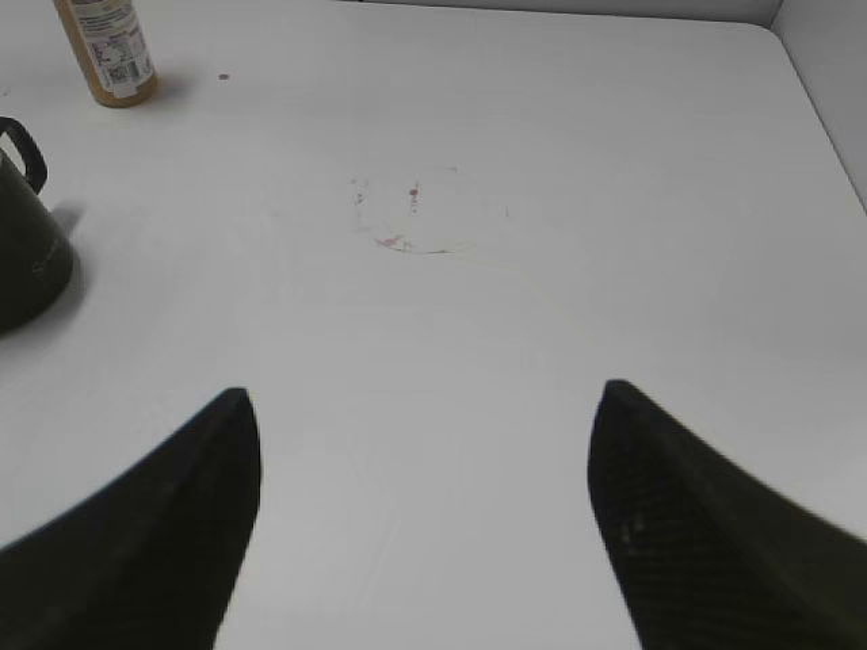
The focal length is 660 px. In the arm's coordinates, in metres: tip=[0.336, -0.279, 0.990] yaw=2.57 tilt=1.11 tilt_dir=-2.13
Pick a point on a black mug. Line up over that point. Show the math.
Black mug: pixel (20, 244)
Where the gripper would land: below the image
Offset right in the image ≈ -0.218 m
Offset up in the image ≈ 0.199 m
Image right, in the arm's axes = (cos(yaw), sin(yaw)) = (cos(2.57), sin(2.57)) = (-0.841, 0.541)
Image up, in the arm's axes = (-sin(yaw), cos(yaw)) = (-0.541, -0.841)
Move = offset right × image right + offset up × image up = -0.218 × (-0.841, 0.541) + 0.199 × (-0.541, -0.841) = (0.076, -0.285) m
Goal = tip + move = (0.336, -0.279) + (0.076, -0.285) = (0.412, -0.564) m
Distance to move = √(0.076² + (-0.285)²) = 0.295 m
Lined up to begin with (within 0.02 m)? 0.295 ≥ 0.02, so no
